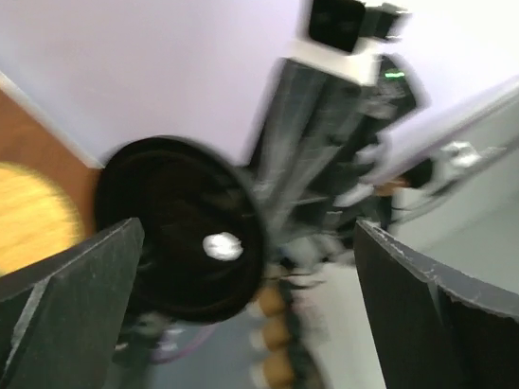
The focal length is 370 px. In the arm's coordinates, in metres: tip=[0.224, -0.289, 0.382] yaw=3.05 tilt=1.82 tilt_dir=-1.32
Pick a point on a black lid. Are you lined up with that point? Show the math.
Black lid: pixel (187, 195)
Where the gripper would land if lowered vertically: left of the image
Error right in the image ≈ -0.016 m, ignoring height (the point only appears right of the landing spot because of the viewpoint)
Error up in the image ≈ 0.025 m
Image right, in the arm's axes = (cos(yaw), sin(yaw)) = (cos(3.05), sin(3.05)) = (-0.996, 0.091)
Image up, in the arm's axes = (-sin(yaw), cos(yaw)) = (-0.091, -0.996)
Move = error right × image right + error up × image up = -0.016 × (-0.996, 0.091) + 0.025 × (-0.091, -0.996) = (0.014, -0.026) m
New position = tip + move = (0.224, -0.289) + (0.014, -0.026) = (0.238, -0.315) m
Length of the move = √(0.014² + (-0.026)²) = 0.030 m
Lined up (within 0.02 m)? 0.030 ≥ 0.02, so no
